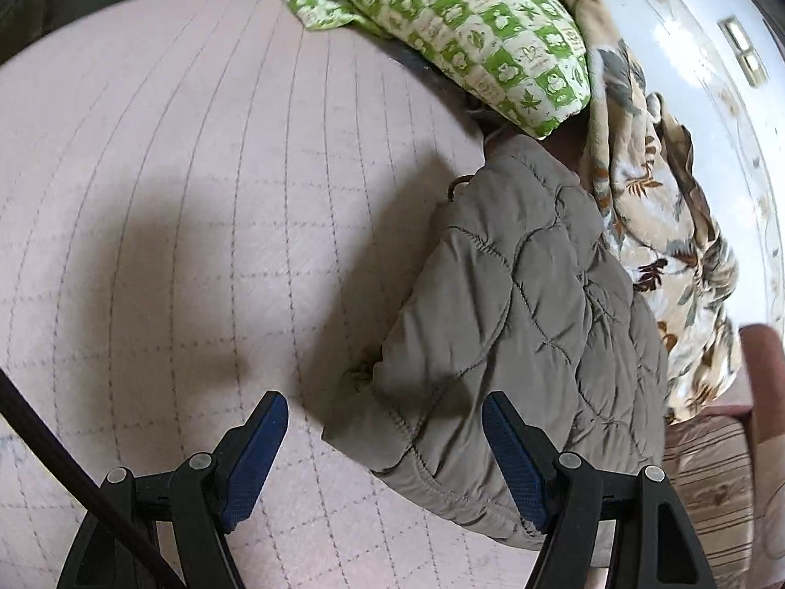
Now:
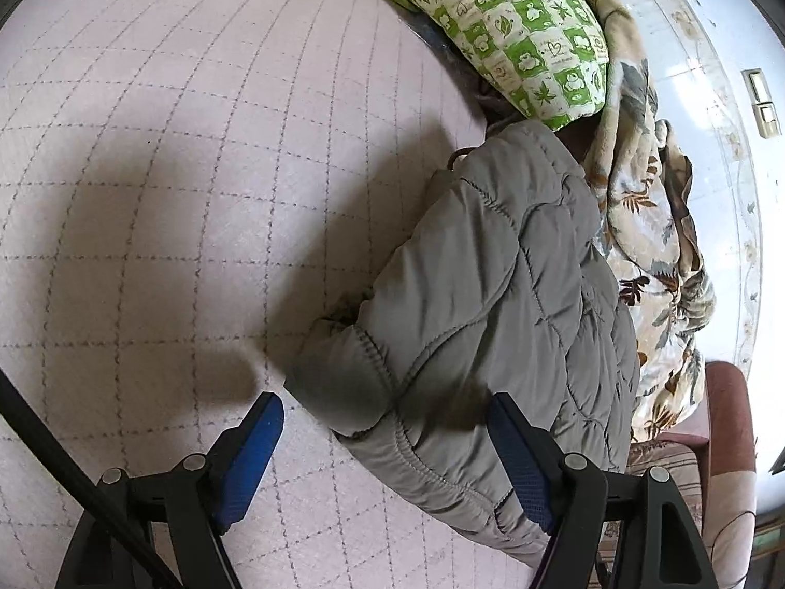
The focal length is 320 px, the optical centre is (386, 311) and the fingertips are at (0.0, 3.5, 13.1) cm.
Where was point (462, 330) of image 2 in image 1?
[463, 374]
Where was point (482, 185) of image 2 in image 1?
[472, 229]
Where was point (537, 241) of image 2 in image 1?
[531, 272]
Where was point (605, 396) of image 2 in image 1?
[625, 396]
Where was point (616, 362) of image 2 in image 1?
[637, 357]
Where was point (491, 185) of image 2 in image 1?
[481, 226]
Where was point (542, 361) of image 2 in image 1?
[548, 382]
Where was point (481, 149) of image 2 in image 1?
[472, 182]
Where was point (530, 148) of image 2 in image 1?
[517, 173]
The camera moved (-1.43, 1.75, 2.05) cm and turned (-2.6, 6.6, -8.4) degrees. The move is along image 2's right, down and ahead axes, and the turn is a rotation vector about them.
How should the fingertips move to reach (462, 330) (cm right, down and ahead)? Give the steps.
Same point in image 1: (463, 374)
Lens distortion: small
With the camera's turn undone = (463, 374) rotated by (2.6, -6.6, 8.4) degrees = (416, 366)
Disparity in x = 416 - 462 = -46 px
Pixels from centre = 416 - 386 = 30 px
Depth = (focal length * move right - pixels from centre * move ahead) / disparity = (320 * (-1.43) - 30 * 2.05) / (-46) = (-457.6 - 61.5) / (-46) = -519.1 / (-46) = 11.3 cm
Right of the camera = (x - centre x) * depth / focal length = (462 - 386) * 11.3 / 320 = 2.7 cm
Down from the camera = (y - centre y) * depth / focal length = (330 - 311) * 11.3 / 320 = 0.7 cm
From the fingertips = (right, down, depth) - fingertips = (2.7, 0.7, 11.3) - (0.0, 3.5, 13.1) = (2.7, -2.8, -1.8) cm
Between the fingers? no
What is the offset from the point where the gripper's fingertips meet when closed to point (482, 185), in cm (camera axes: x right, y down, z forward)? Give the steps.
Same point in image 1: (472, 229)
Lens distortion: too large to triangulate
Depth ~ 14.7 cm
Right of the camera ~ 4.8 cm
Down from the camera ~ -6.3 cm
From the fingertips = (right, down, depth) - fingertips = (4.8, -6.3, 14.7) - (0.0, 3.5, 13.1) = (4.8, -9.8, 1.6) cm
Between the fingers? no
